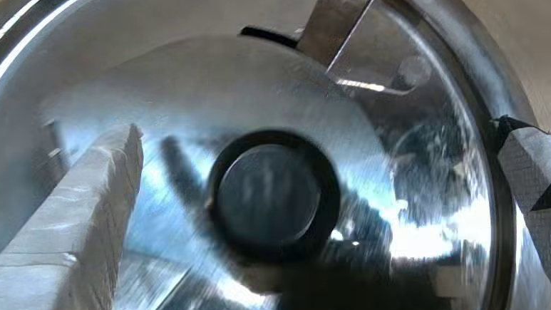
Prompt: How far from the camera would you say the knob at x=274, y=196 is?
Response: 105 millimeters

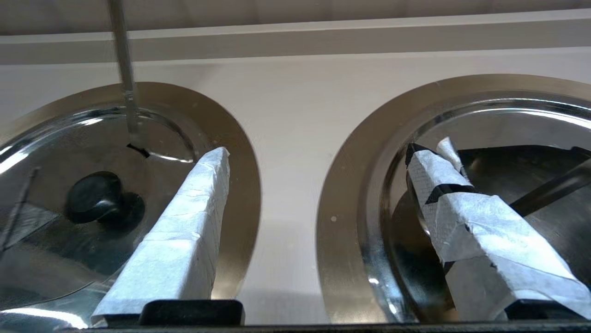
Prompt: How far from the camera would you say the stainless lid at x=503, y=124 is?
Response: 232 millimeters

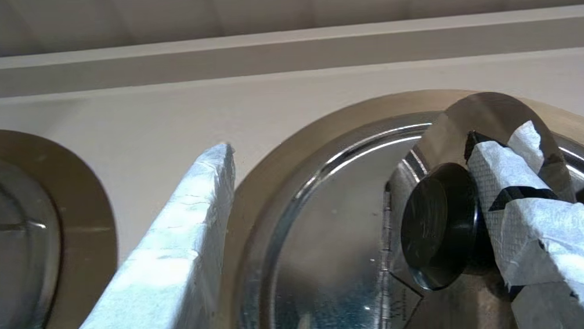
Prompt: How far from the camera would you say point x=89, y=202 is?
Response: 212 millimeters

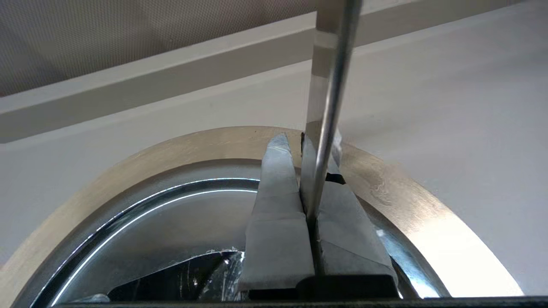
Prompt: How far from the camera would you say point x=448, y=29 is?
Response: 197 millimeters

